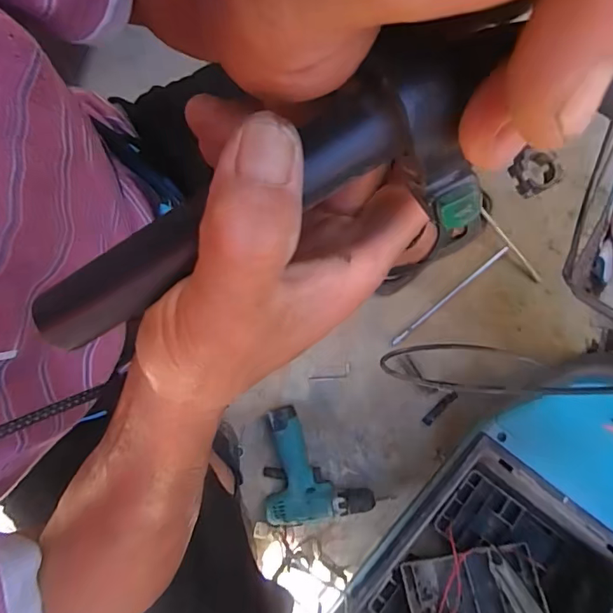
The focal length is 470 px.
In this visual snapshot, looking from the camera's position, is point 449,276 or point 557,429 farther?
point 449,276

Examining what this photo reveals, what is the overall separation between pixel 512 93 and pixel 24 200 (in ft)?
0.720

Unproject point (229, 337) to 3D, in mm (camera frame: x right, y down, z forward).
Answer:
(-21, 9, 133)

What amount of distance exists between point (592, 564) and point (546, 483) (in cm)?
15.2

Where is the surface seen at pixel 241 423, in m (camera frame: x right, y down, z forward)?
(-0.121, 0.217, 0.878)

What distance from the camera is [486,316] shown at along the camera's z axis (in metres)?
0.900

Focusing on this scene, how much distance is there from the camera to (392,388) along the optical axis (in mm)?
846

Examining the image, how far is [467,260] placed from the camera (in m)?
0.880

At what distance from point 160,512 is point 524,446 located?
1.939 ft

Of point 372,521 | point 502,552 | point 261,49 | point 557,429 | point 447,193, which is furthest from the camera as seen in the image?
point 372,521

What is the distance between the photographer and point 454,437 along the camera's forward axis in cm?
82.6

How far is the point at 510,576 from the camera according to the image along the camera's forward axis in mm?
687

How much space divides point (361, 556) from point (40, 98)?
2.593 feet

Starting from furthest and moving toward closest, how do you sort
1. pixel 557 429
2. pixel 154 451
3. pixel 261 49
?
1. pixel 557 429
2. pixel 154 451
3. pixel 261 49

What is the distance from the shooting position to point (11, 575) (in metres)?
0.268

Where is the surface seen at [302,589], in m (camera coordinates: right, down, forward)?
(-0.007, 0.445, 0.745)

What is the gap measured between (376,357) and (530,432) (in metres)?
0.282

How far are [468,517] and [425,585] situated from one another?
128 mm

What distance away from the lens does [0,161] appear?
0.208 meters

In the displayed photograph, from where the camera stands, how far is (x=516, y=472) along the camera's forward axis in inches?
26.89

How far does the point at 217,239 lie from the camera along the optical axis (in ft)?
0.387

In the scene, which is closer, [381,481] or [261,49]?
[261,49]

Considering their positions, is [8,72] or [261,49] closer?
[261,49]
